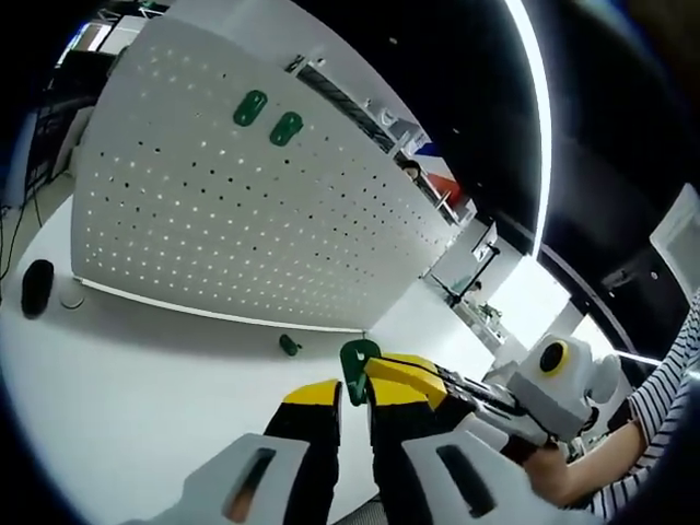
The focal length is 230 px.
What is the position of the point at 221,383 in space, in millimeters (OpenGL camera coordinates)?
(-184, -158, -261)

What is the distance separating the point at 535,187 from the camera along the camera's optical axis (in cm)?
259.9

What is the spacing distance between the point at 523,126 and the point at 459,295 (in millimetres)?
2180

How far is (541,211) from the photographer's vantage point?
2655mm

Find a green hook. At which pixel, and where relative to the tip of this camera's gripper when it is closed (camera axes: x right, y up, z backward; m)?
(356, 366), offset (0.005, -0.006, -0.003)

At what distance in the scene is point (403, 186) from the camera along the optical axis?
1.216 ft

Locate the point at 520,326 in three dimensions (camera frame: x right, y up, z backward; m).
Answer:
(3.760, -1.237, -4.072)

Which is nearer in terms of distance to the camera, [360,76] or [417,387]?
[417,387]

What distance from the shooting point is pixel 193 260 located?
26.8cm

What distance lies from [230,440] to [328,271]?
32.0cm

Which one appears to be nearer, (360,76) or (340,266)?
(340,266)

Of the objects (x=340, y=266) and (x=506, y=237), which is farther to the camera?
(x=506, y=237)

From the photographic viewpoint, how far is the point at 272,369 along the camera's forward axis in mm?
348

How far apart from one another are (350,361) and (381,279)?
1.287ft

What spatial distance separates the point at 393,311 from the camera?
940mm

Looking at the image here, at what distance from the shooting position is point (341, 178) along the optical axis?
30.8cm

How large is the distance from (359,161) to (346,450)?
44.1cm

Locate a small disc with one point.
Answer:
[71,298]

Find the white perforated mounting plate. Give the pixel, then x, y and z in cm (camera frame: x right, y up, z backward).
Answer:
[252, 219], at (-13.2, 6.8, -28.1)

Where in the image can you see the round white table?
(120, 383)

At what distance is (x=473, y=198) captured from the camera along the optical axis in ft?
15.293
